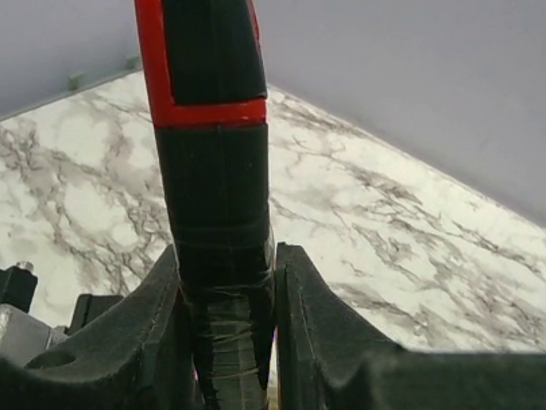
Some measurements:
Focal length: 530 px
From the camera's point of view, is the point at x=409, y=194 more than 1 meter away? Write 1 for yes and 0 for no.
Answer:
0
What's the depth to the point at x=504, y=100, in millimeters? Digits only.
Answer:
595
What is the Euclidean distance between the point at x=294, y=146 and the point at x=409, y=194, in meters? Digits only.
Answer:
0.154
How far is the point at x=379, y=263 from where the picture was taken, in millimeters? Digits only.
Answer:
538
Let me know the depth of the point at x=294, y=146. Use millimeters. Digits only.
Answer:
673
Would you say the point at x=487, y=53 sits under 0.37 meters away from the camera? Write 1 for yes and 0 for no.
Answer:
0
